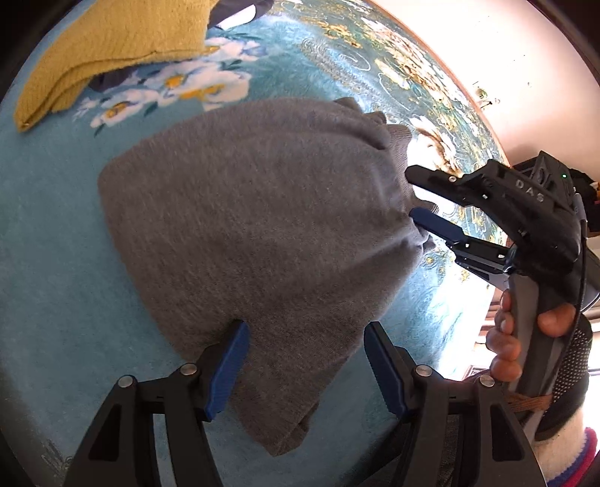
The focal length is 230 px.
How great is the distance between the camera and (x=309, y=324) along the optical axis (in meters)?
0.13

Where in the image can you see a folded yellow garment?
[113, 56]

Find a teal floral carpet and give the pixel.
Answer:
[56,262]

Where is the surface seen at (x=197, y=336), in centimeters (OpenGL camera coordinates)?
(-5.5, -4.1, -10.8)

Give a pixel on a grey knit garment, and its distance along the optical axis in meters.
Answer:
[263,224], 0.124 meters

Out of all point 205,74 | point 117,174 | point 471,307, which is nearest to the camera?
point 117,174

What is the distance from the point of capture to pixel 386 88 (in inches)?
9.13

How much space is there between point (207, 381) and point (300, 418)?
3.08 inches

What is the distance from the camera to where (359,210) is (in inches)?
6.12

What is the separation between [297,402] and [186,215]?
122 mm

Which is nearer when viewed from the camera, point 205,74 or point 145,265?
point 145,265

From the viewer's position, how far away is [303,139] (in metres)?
0.14

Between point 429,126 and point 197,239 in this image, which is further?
point 429,126

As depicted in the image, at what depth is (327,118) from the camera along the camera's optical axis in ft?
0.50

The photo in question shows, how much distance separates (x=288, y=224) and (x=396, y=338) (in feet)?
0.41

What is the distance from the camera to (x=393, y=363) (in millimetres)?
79

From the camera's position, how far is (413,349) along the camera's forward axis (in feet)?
0.58

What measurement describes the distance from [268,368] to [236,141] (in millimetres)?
135

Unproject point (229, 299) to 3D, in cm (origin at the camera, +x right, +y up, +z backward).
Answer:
(-3.8, -2.1, -11.5)

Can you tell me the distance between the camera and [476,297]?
0.806 ft
